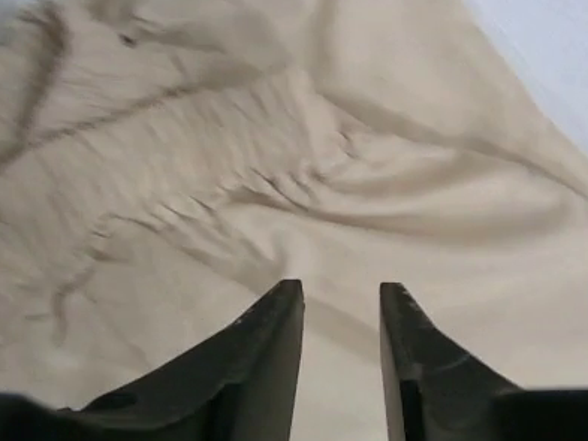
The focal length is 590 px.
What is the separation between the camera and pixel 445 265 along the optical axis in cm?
28.9

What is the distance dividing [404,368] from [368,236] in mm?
186

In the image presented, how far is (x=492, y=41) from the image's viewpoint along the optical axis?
0.284 m

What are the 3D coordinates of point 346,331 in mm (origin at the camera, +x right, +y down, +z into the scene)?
(25, 52, 275)

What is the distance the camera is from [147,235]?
234 millimetres

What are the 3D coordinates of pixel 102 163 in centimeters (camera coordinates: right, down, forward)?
(-6.4, -1.9, 21.0)

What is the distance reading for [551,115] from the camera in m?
0.303

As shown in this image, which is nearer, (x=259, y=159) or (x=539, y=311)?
(x=259, y=159)

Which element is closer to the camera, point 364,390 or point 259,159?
point 259,159

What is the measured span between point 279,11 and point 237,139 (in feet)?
0.187

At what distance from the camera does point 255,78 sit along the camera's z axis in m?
0.244

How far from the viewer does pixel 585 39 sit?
306mm

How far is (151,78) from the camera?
0.733 ft

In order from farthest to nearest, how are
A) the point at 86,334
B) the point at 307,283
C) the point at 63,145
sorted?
the point at 307,283
the point at 86,334
the point at 63,145

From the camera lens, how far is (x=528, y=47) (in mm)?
293

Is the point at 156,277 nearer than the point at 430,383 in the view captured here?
No

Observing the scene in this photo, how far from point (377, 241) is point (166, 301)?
0.098m

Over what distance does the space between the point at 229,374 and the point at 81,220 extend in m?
0.142

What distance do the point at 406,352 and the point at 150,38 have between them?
0.178 meters

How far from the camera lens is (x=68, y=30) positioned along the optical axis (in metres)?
0.198

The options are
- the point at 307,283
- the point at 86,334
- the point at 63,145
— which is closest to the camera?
the point at 63,145

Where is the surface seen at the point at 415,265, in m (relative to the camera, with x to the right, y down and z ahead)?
(0.060, 0.022, 0.284)
